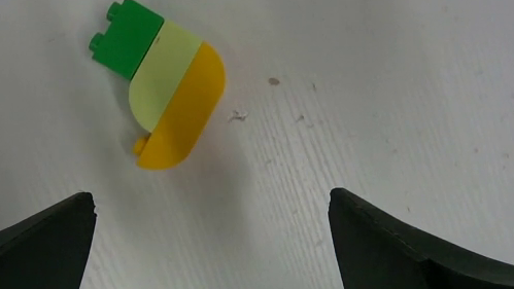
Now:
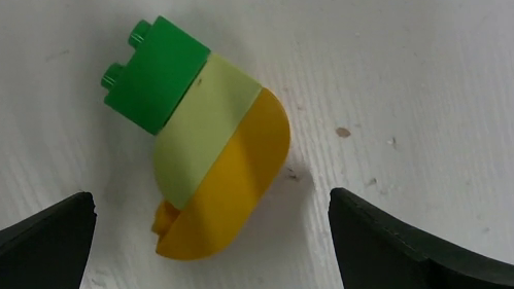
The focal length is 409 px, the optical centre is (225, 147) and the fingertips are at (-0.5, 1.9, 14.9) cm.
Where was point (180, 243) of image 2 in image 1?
[153, 156]
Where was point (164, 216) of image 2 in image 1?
[139, 141]
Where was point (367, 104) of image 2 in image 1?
[290, 59]
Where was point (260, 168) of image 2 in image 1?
[204, 98]
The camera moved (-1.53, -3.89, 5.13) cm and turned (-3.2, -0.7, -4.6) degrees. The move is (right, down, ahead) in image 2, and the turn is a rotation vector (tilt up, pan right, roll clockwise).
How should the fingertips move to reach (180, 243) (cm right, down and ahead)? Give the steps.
In image 1: (153, 156)
Lens distortion: small
With the camera's turn undone = (153, 156) rotated by (3.2, 0.7, 4.6) degrees = (159, 128)
Disparity in y = 128 - 243 = -115 px
Pixels from centre = 128 - 147 = -19 px
Depth = (focal length * move down - pixels from centre * move ahead) / disparity = (409 * (-3.89) - (-19) * 5.13) / (-115) = (-1591.01 - (-97.47)) / (-115) = -1493.54 / (-115) = 13.0 cm
Right of the camera = (x - centre x) * depth / focal length = (180 - 225) * 13.0 / 409 = -1.4 cm
Down from the camera = (y - centre y) * depth / focal length = (243 - 147) * 13.0 / 409 = 3.1 cm
From the fingertips = (right, down, depth) - fingertips = (-1.4, 3.1, 13.0) - (-0.5, 1.9, 14.9) = (-0.9, 1.2, -1.9) cm
Between the fingers? yes
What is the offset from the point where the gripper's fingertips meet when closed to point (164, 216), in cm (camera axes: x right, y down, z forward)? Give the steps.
In image 1: (139, 141)
Lens distortion: small
With the camera's turn undone = (139, 141) rotated by (3.2, 0.7, 4.6) degrees = (146, 111)
Disparity in y = 111 - 216 = -105 px
Pixels from centre = 111 - 147 = -36 px
Depth = (focal length * move down - pixels from centre * move ahead) / disparity = (409 * (-3.89) - (-36) * 5.13) / (-105) = (-1591.01 - (-184.68)) / (-105) = -1406.33 / (-105) = 13.4 cm
Right of the camera = (x - centre x) * depth / focal length = (164 - 225) * 13.4 / 409 = -2.0 cm
Down from the camera = (y - centre y) * depth / focal length = (216 - 147) * 13.4 / 409 = 2.3 cm
From the fingertips = (right, down, depth) - fingertips = (-2.0, 2.3, 13.4) - (-0.5, 1.9, 14.9) = (-1.5, 0.4, -1.5) cm
Between the fingers? maybe
